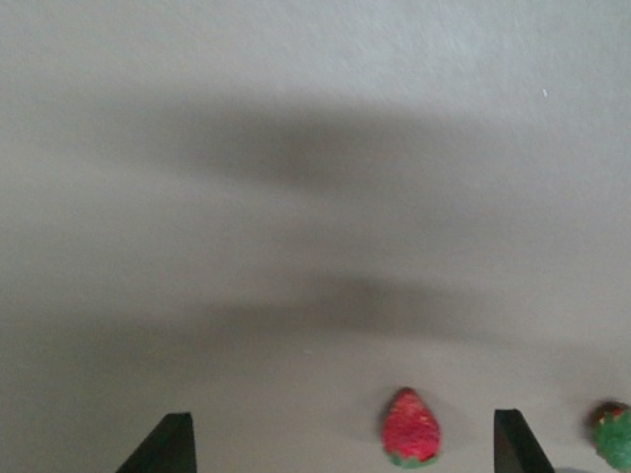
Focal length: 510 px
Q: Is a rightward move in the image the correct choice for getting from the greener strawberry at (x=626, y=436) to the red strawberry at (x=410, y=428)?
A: no
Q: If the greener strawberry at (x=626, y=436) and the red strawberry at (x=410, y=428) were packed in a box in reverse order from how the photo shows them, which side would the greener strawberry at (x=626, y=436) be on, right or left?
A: left
